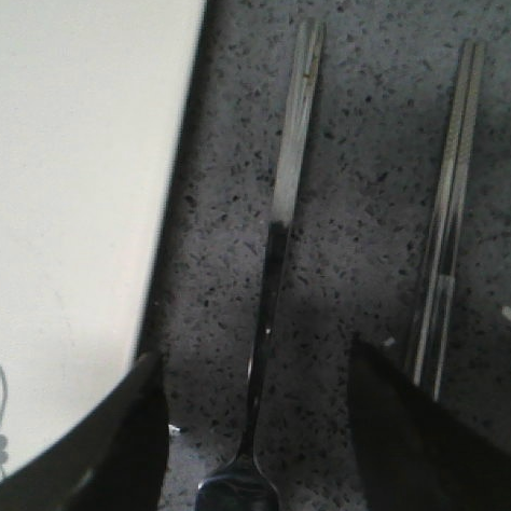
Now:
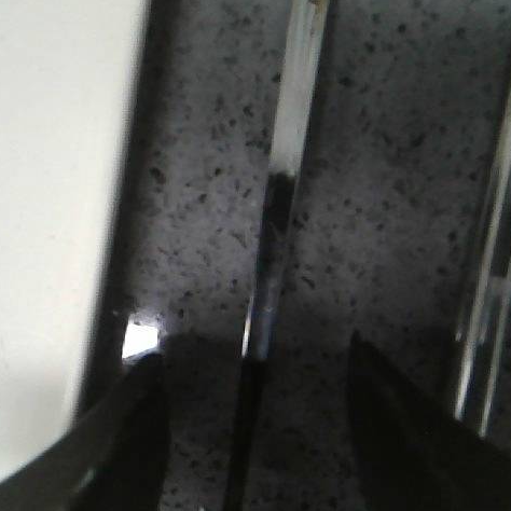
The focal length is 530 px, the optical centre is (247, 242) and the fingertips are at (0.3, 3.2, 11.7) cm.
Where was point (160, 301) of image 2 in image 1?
[190, 294]
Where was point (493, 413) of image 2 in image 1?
[444, 381]
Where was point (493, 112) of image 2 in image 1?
[436, 157]
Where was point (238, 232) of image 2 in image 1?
[250, 242]
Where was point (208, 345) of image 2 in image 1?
[227, 329]
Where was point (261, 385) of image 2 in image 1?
[267, 360]
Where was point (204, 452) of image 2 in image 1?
[222, 413]
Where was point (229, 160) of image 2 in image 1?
[243, 190]
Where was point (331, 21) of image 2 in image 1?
[318, 94]
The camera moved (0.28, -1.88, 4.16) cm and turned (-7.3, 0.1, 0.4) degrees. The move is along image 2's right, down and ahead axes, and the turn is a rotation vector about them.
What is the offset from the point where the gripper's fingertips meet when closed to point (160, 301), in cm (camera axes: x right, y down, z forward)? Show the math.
In image 1: (190, 294)
Lens distortion: small
Corrected for the turn = (190, 294) rotated by (7.3, -0.1, -0.4) degrees = (189, 227)
Disparity in y = 227 - 301 = -74 px
Pixels from centre = 227 - 242 = -15 px
Depth = (focal length × move down - pixels from centre × move ahead) / disparity = (530 × (-1.88) - (-15) × 4.16) / (-74) = (-996.4 - (-62.4)) / (-74) = -934 / (-74) = 12.6 cm
Right of the camera = (x - centre x) × depth / focal length = (160 - 247) × 12.6 / 530 = -2.1 cm
Down from the camera = (y - centre y) × depth / focal length = (301 - 242) × 12.6 / 530 = 1.4 cm
From the fingertips = (right, down, depth) - fingertips = (-2.1, 1.4, 12.6) - (0.3, 3.2, 11.7) = (-2.4, -1.8, 0.9) cm
If I closed now, would that point be between the fingertips? maybe
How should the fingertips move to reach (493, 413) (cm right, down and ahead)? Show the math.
In image 1: (444, 381)
Lens distortion: small
Corrected for the turn = (444, 381) rotated by (7.3, -0.1, -0.4) degrees = (439, 309)
Disparity in y = 309 - 413 = -104 px
Pixels from centre = 309 - 242 = 67 px
Depth = (focal length × move down - pixels from centre × move ahead) / disparity = (530 × (-1.88) - 67 × 4.16) / (-104) = (-996.4 - 278.72) / (-104) = -1275.12 / (-104) = 12.3 cm
Right of the camera = (x - centre x) × depth / focal length = (493 - 247) × 12.3 / 530 = 5.7 cm
Down from the camera = (y - centre y) × depth / focal length = (413 - 242) × 12.3 / 530 = 4.0 cm
From the fingertips = (right, down, depth) - fingertips = (5.7, 4.0, 12.3) - (0.3, 3.2, 11.7) = (5.4, 0.8, 0.6) cm
If I closed now, would that point be between the fingertips? no
